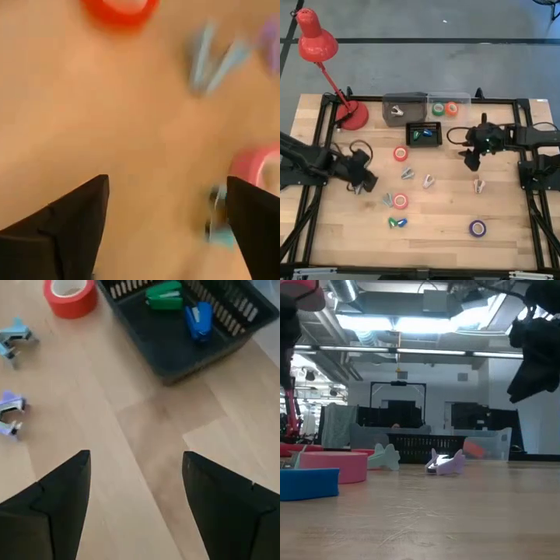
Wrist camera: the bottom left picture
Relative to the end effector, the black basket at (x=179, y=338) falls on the right.
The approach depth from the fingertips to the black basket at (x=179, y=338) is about 18.9 centimetres.
